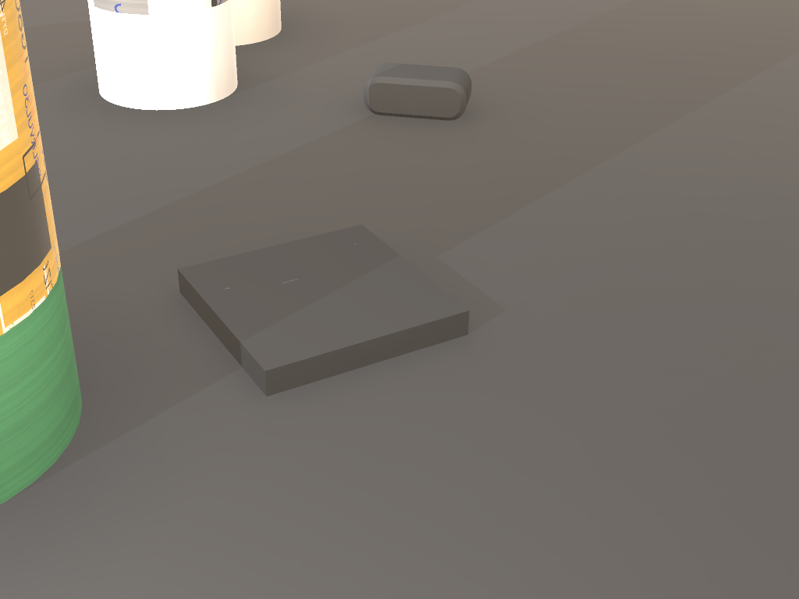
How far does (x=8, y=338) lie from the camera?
232 mm

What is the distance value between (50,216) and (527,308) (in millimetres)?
140

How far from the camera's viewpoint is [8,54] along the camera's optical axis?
21.8 centimetres

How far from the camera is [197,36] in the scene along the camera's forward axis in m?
0.450

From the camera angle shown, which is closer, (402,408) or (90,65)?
(402,408)

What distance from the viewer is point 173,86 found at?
456 millimetres

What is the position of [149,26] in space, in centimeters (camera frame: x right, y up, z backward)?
(-10.0, 11.0, -44.2)

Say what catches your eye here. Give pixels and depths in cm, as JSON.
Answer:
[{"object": "charger", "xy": [417, 91], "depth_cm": 44.8}]

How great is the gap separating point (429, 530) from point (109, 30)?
29.1 centimetres

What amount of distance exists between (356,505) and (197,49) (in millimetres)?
266

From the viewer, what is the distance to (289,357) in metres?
0.283

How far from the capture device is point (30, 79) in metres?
0.234

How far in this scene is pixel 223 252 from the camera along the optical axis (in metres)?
0.350

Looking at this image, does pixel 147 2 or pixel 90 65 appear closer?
pixel 147 2

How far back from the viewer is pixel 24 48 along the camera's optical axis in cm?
22.9

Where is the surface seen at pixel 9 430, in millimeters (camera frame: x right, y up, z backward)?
(-85, -28, -240)
